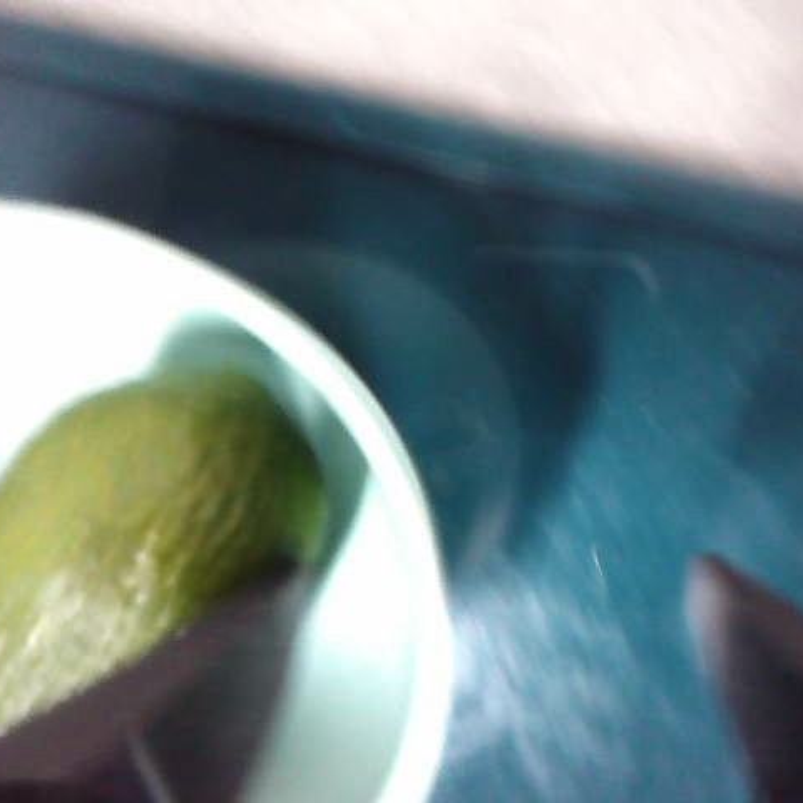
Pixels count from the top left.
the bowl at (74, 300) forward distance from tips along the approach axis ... 2.6 centimetres
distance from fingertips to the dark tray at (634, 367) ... 5.0 centimetres
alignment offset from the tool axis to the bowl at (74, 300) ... left: 7.6 centimetres, up: 4.0 centimetres
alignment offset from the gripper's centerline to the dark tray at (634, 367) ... right: 2.5 centimetres, up: 2.5 centimetres
